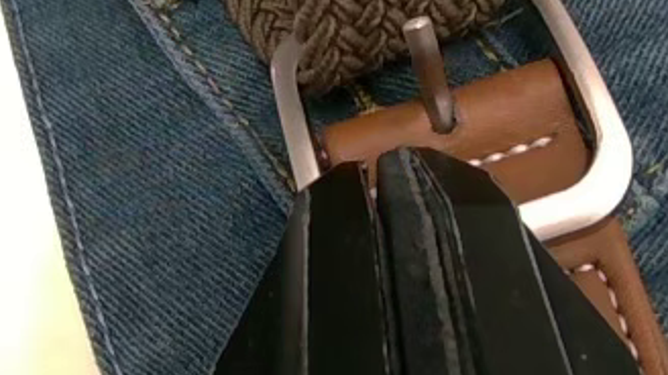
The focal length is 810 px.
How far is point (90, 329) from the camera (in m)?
0.11
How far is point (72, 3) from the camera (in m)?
0.14
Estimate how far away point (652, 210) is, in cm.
9.4
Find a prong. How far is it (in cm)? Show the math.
Pixel: (424, 51)
Endpoints: (415, 17), (446, 131)
Span in the image = √((446 - 415)² + (131 - 17)²) = 118 px
Actual span ≈ 1.5 cm
Distance = focal length · actual span / span in the image = 810 · 1.5 / 118 = 10.3 cm
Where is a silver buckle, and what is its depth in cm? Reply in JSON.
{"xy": [583, 204], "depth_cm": 8.8}
